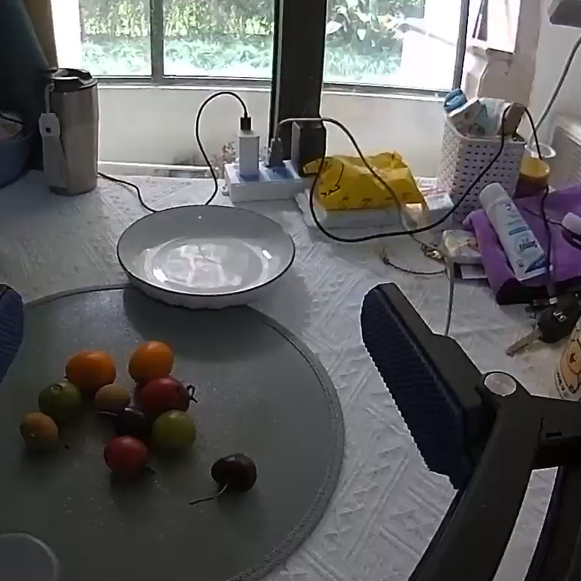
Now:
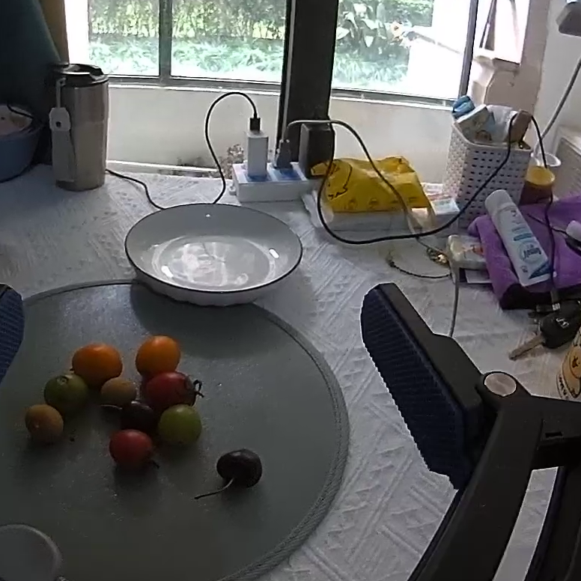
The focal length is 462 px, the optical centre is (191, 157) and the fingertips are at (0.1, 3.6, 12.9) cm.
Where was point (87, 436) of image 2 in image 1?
[82, 444]
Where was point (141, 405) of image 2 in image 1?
[135, 411]
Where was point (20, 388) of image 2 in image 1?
[16, 396]
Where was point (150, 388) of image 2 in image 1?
[143, 394]
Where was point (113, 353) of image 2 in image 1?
[107, 360]
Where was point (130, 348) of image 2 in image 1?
[124, 354]
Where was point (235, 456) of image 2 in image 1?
[229, 460]
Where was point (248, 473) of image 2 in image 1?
[242, 478]
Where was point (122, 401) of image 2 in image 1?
[116, 408]
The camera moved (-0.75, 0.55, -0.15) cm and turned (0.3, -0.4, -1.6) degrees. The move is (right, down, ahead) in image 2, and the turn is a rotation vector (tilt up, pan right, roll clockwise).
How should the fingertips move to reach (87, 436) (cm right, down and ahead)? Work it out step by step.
Match in image 1: (82, 444)
Lens distortion: too large to triangulate
Depth by eye ~ 27.1 cm
Right of the camera ~ -7.2 cm
Down from the camera ~ 19.3 cm
From the fingertips = (right, down, depth) - fingertips = (-7.2, 19.3, 27.1) - (0.1, 3.6, 12.9) = (-7.3, 15.7, 14.2) cm
Would closing now pinch that exact spot? no
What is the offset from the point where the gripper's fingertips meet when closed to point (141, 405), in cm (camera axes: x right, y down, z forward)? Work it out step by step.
Match in image 1: (135, 411)
Lens distortion: too large to triangulate
Depth by eye ~ 27.3 cm
Right of the camera ~ -3.3 cm
Down from the camera ~ 16.4 cm
From the fingertips = (right, down, depth) - fingertips = (-3.3, 16.4, 27.3) - (0.1, 3.6, 12.9) = (-3.4, 12.8, 14.4) cm
Would closing now pinch that exact spot? no
